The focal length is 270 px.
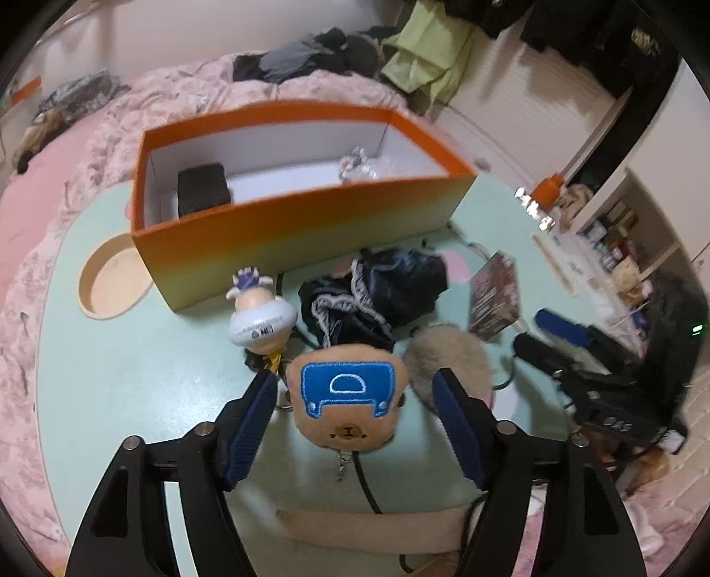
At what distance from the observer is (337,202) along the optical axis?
5.44 inches

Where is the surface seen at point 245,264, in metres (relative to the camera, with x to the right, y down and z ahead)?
(-0.061, -0.021, 0.143)

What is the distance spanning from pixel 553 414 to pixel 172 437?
0.270m

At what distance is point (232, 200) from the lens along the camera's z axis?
195mm

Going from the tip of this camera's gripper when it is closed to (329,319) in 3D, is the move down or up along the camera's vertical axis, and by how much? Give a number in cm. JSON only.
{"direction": "up", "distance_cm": 2.6}

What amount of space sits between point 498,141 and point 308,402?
105.9 centimetres

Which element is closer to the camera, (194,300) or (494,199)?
(194,300)

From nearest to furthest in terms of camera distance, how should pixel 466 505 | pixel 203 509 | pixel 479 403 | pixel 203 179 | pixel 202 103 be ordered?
1. pixel 203 509
2. pixel 479 403
3. pixel 466 505
4. pixel 203 179
5. pixel 202 103

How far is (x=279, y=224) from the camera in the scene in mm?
131

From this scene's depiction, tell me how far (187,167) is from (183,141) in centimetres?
2.4

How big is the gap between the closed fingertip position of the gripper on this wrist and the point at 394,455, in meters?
0.054

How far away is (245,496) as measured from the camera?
10.2cm

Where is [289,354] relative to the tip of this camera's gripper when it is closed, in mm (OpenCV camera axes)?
(-37, -6, 19)

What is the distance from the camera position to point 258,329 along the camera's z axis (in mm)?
119

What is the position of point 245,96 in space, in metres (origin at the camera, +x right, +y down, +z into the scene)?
(-0.255, -0.480, 0.464)

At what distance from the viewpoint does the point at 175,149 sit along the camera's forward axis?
6.07 inches

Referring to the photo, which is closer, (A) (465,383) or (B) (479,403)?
(B) (479,403)

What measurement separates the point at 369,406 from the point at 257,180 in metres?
0.207

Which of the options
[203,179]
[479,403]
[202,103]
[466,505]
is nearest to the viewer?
[479,403]

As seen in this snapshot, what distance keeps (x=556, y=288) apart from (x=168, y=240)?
36.1 centimetres

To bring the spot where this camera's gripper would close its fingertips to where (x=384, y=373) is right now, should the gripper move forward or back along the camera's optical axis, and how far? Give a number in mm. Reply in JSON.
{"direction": "back", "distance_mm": 20}

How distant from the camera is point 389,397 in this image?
0.362 ft

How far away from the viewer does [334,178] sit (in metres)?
0.242

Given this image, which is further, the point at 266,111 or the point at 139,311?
the point at 266,111

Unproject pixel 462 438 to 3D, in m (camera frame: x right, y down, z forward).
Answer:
(0.035, 0.044, 0.076)

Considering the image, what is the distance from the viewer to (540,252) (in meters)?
0.291

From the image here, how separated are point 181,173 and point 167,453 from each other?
0.634ft
